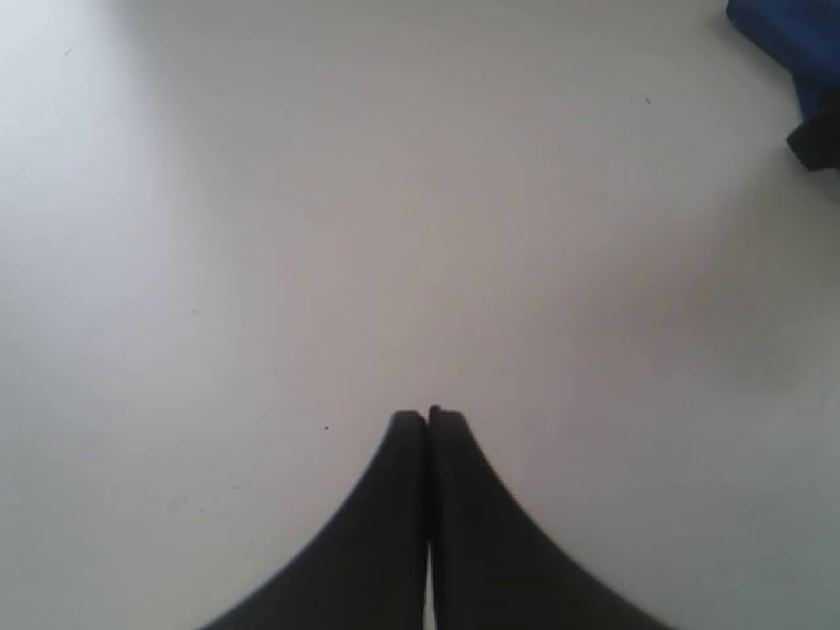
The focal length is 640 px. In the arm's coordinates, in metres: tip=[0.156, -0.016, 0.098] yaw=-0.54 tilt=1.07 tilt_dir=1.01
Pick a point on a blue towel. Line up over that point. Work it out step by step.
Blue towel: pixel (794, 34)
Spot straight below the gripper: (410, 619)
Error right in the image ≈ 0.221 m
Error up in the image ≈ 0.305 m
Image right, in the arm's axes = (cos(yaw), sin(yaw)) = (cos(-0.54), sin(-0.54)) = (0.858, -0.514)
Image up, in the arm's axes = (-sin(yaw), cos(yaw)) = (0.514, 0.858)
Move = error right × image right + error up × image up = 0.221 × (0.858, -0.514) + 0.305 × (0.514, 0.858) = (0.346, 0.148) m
Target = tip + move = (0.156, -0.016) + (0.346, 0.148) = (0.502, 0.132) m
Distance to move = √(0.346² + 0.148²) = 0.376 m
Already lined up (within 0.02 m)? 0.376 ≥ 0.02, so no
